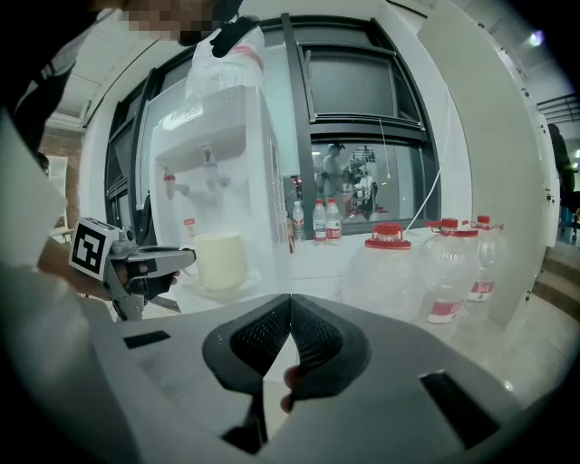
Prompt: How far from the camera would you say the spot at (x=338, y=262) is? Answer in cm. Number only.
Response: 51.5

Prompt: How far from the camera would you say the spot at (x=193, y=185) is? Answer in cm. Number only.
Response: 26.3

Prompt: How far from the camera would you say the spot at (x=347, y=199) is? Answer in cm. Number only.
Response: 97.1

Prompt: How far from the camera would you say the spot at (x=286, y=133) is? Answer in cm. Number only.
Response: 79.4

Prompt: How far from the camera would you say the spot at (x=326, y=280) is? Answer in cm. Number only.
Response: 43.8

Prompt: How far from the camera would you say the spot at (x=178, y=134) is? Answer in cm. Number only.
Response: 21.0

